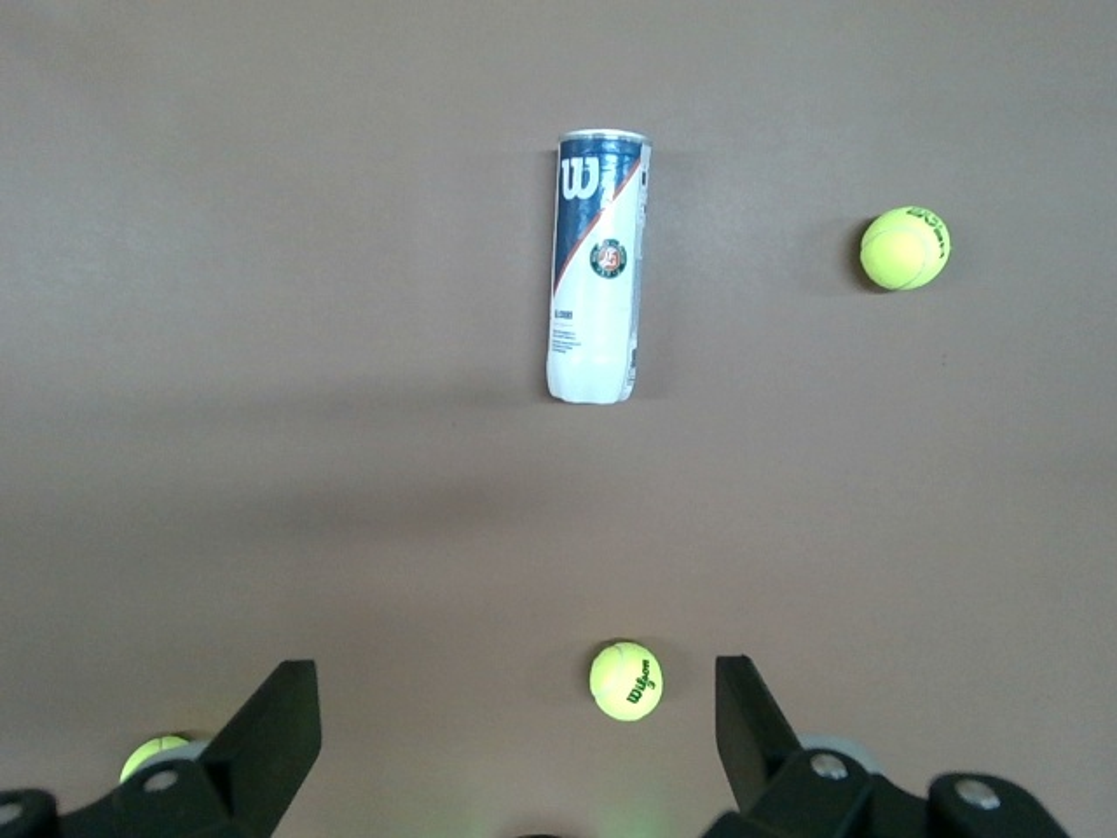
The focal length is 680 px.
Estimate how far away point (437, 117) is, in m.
0.567
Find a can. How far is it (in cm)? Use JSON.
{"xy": [603, 161], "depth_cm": 50.8}
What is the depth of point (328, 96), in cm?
56.3
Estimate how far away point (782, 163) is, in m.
0.574
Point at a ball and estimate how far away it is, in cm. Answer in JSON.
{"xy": [904, 245], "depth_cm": 53.8}
